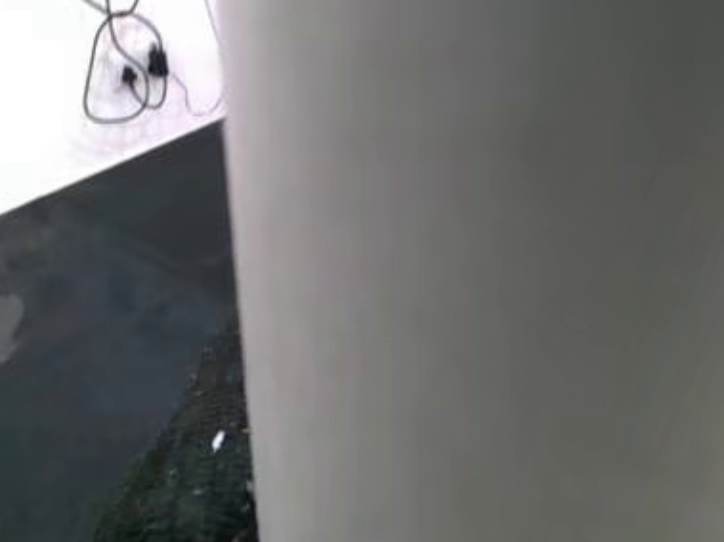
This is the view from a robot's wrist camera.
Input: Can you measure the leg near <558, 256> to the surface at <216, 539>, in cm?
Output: 3.9
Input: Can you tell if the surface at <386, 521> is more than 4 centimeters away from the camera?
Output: Yes
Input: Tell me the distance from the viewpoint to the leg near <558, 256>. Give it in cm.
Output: 5.2
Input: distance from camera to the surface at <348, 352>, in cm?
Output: 6.1
